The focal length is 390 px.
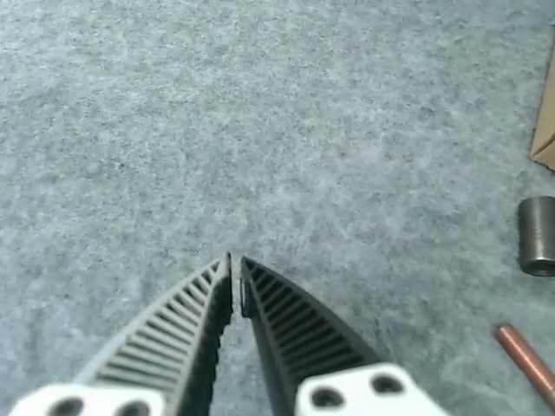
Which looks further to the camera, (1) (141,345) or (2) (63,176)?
(2) (63,176)

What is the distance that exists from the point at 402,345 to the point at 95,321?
130mm

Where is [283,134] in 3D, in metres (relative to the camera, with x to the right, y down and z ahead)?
(0.003, -0.040, 0.208)

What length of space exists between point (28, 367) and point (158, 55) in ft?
0.57

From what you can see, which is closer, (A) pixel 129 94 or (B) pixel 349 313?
(B) pixel 349 313

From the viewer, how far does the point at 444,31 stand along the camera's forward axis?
241mm

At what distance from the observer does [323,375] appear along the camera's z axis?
3.11 inches

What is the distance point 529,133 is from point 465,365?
0.425 ft

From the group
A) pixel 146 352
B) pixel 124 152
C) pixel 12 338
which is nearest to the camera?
pixel 146 352

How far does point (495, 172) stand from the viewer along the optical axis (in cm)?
20.1

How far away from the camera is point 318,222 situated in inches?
7.40

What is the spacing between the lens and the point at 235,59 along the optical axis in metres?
0.23

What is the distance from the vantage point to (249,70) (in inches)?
8.91

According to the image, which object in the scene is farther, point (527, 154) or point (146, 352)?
point (527, 154)

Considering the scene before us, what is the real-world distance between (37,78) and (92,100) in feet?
0.12

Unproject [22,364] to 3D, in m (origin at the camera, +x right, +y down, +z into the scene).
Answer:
(-0.104, 0.063, 0.159)

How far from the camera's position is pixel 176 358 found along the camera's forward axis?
0.274 ft

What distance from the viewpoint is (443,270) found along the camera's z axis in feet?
0.59

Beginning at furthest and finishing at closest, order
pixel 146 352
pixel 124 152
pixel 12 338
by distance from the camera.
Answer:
1. pixel 124 152
2. pixel 12 338
3. pixel 146 352

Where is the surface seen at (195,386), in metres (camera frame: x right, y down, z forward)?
(-0.017, 0.037, 0.081)

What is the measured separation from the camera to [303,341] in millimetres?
90

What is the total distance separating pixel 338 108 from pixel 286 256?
3.55 inches

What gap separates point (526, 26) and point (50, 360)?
0.32 metres
